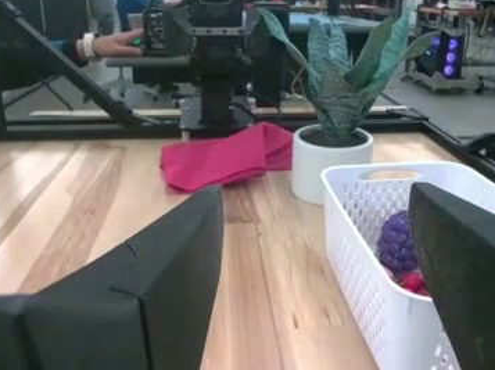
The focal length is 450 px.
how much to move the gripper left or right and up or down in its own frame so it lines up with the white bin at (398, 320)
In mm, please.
right: 63 mm and down: 147 mm
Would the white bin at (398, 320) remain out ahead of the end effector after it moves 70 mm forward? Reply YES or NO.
YES
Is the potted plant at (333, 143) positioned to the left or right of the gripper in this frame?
right
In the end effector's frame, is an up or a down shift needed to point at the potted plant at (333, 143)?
down
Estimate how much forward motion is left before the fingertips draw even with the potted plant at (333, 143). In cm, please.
40.6 cm
